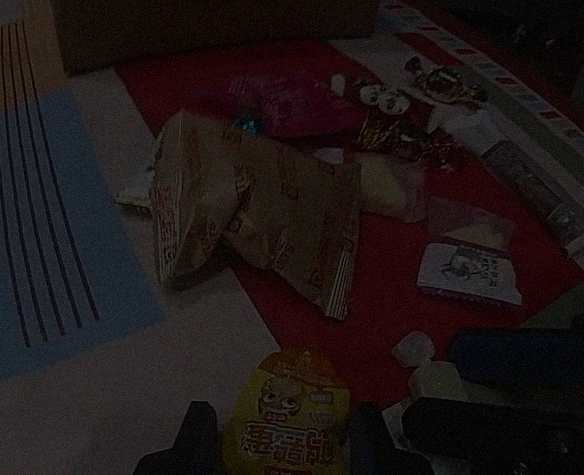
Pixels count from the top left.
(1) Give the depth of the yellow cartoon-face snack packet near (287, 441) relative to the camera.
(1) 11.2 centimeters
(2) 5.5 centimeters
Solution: (1) 11.2 centimeters
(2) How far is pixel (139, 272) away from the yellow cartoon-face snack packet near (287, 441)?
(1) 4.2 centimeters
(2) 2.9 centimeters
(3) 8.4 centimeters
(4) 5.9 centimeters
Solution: (3) 8.4 centimeters
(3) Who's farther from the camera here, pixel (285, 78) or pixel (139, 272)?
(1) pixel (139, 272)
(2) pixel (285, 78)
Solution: (2) pixel (285, 78)
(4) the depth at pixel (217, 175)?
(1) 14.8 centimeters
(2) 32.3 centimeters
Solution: (1) 14.8 centimeters
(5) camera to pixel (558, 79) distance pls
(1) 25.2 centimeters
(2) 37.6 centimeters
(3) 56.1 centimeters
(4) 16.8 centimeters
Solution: (3) 56.1 centimeters
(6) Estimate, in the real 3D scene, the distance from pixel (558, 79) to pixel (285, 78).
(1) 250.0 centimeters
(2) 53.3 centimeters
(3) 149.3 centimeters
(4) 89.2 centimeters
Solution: (2) 53.3 centimeters
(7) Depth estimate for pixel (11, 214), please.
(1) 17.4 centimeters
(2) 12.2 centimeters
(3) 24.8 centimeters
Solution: (1) 17.4 centimeters
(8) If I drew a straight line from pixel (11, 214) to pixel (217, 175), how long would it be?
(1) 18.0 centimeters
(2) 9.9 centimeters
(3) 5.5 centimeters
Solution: (2) 9.9 centimeters
